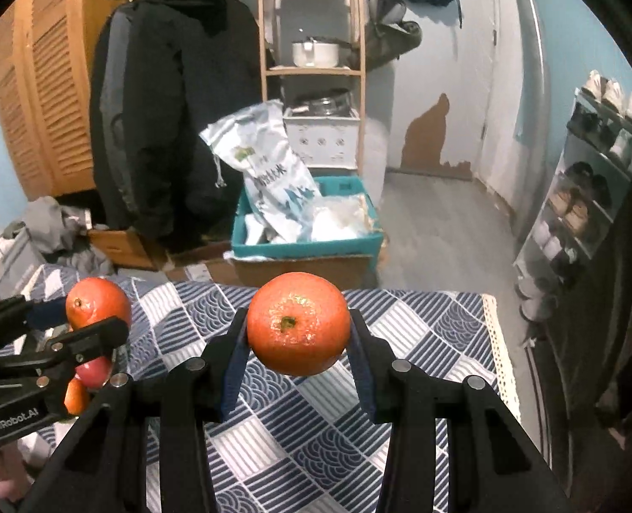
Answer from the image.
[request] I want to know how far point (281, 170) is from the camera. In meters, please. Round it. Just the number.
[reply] 0.65
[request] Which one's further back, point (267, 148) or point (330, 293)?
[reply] point (267, 148)
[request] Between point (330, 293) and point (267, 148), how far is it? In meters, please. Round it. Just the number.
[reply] 0.59
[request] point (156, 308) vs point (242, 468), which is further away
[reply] point (156, 308)
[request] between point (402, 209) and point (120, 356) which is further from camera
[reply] point (402, 209)
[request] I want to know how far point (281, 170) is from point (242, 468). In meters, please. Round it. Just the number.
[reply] 0.64
